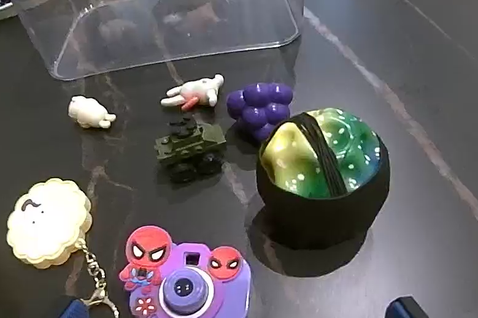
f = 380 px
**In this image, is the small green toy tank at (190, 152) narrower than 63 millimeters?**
Yes

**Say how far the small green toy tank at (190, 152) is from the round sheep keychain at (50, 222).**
Roughly 91 millimeters in a straight line.

